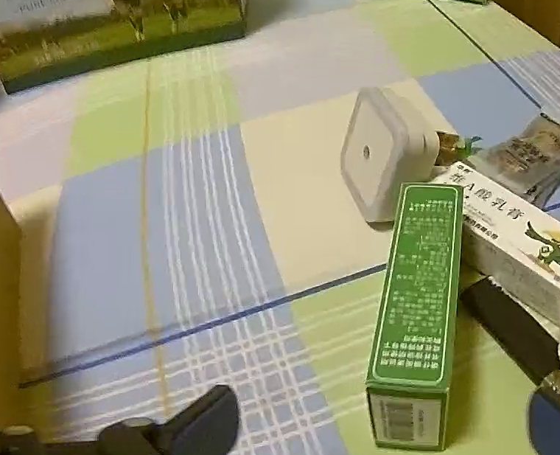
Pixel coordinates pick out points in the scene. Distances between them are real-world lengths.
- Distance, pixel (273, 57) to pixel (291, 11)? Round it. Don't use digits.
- Eleven centimetres
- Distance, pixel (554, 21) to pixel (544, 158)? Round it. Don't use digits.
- Sixty centimetres
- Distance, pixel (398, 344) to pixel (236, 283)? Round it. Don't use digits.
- Thirteen centimetres
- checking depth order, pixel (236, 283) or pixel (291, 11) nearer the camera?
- Pixel (236, 283)
